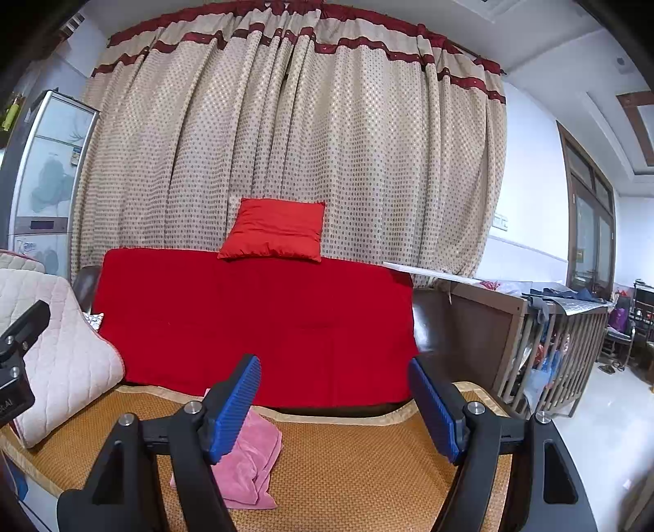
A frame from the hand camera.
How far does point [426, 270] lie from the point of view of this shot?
0.958 meters, roughly.
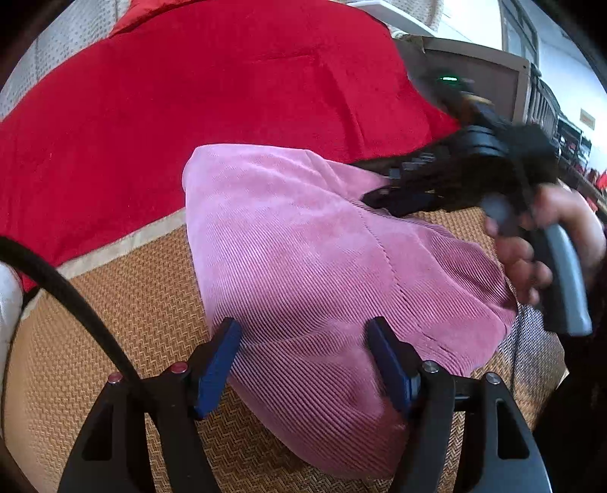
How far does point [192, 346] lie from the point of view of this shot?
0.171 meters, roughly.
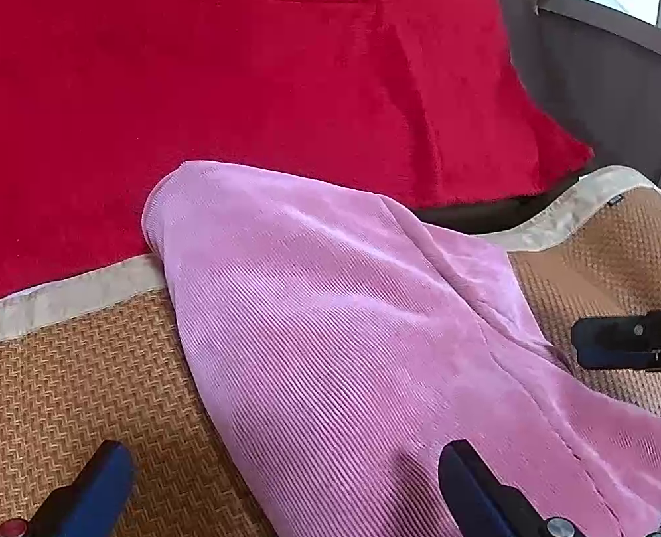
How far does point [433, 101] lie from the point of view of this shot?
0.476 meters, roughly.
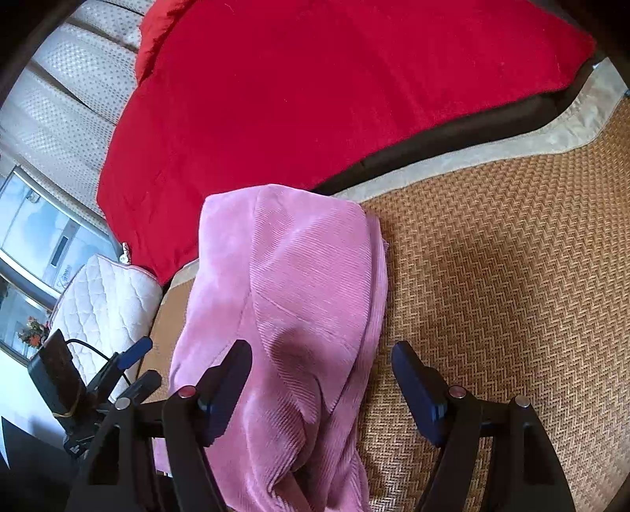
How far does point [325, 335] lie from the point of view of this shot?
0.157 meters, roughly.
